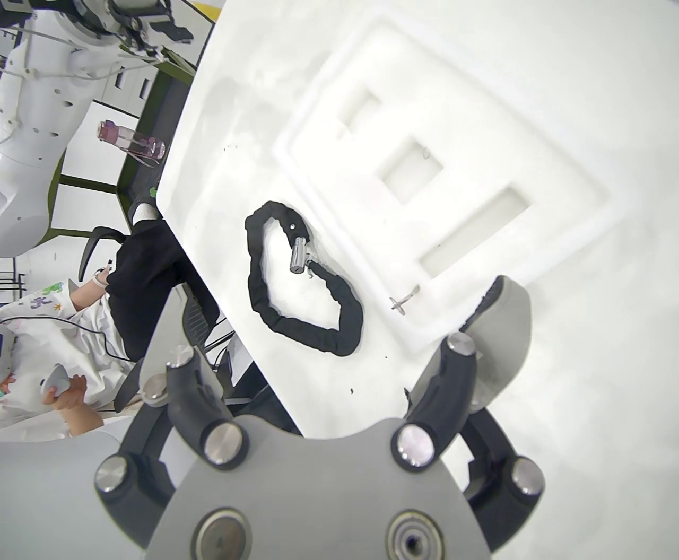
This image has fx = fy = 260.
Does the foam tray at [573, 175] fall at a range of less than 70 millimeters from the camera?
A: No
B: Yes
A
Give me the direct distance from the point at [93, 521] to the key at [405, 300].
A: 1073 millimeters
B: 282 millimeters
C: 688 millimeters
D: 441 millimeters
D
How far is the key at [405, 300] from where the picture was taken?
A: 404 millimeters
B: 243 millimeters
B
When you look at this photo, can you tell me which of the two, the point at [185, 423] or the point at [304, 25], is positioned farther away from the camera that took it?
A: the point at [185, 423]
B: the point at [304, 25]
B
